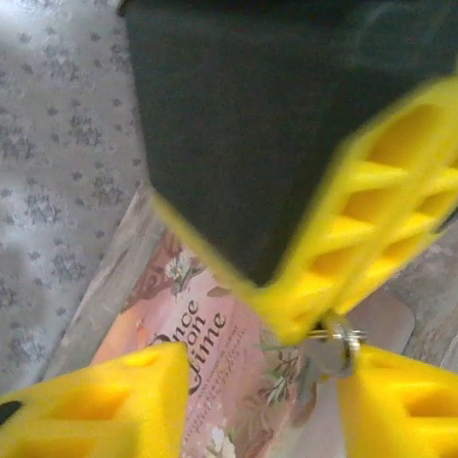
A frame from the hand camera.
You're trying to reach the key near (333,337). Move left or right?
Right
